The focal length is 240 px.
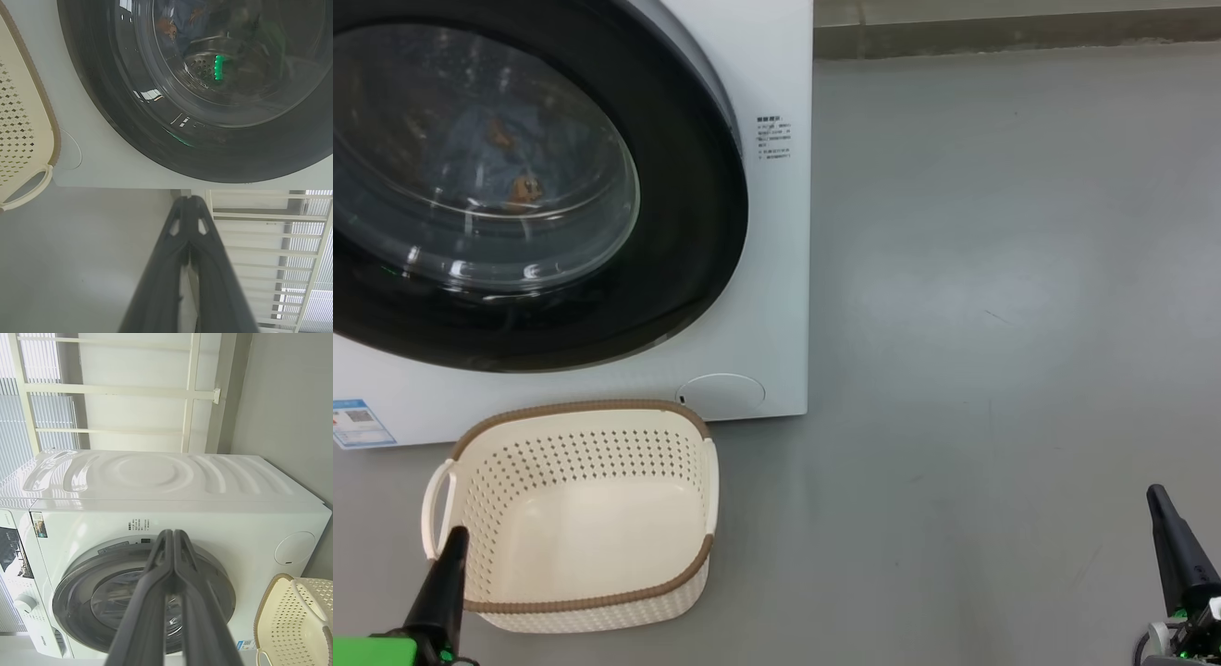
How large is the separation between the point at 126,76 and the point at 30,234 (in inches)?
16.64

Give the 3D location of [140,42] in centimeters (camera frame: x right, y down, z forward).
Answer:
(-4.1, -19.8, 38.3)

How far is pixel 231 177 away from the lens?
39.2cm

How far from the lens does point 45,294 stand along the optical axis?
59.8 centimetres

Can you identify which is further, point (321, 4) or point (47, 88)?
point (47, 88)

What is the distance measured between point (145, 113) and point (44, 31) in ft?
0.685

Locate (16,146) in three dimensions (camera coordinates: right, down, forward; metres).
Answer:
(-0.272, -0.037, 0.465)

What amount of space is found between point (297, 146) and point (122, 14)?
32.3 centimetres

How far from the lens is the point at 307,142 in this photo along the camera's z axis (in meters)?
0.337

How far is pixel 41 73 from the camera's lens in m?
0.441

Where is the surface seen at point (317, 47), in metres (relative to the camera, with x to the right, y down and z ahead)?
(0.215, -0.170, 0.309)

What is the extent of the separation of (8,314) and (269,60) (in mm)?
682

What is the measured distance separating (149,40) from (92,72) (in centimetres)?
11.0

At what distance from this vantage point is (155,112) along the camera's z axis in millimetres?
389

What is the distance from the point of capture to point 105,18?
1.092 ft

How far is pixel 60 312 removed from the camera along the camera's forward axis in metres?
0.641

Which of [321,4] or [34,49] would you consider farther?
[34,49]

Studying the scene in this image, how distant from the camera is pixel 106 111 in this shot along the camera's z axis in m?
0.394

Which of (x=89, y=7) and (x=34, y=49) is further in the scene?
(x=34, y=49)

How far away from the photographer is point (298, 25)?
12.56 inches

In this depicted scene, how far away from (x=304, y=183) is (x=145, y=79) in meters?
0.338
